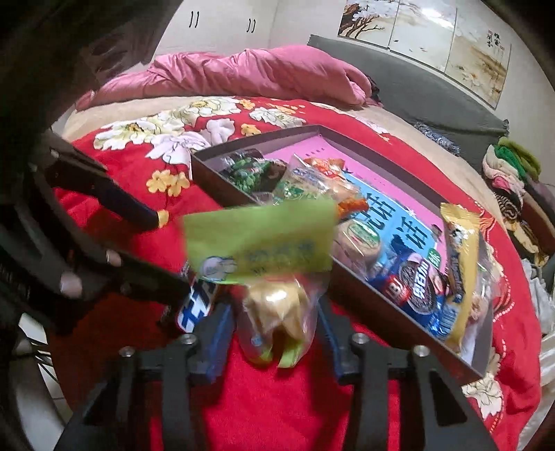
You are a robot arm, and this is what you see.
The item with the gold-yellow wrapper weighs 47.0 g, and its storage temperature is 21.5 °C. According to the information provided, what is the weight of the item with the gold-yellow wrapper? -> 47.0 g
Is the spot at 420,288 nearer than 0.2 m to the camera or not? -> Yes.
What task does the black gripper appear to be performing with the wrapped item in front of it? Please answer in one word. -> Grasping
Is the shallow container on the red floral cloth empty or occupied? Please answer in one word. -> Occupied
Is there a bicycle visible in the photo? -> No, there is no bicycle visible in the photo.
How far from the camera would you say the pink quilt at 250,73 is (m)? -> The camera is 0.541 m from the pink quilt at 250,73.
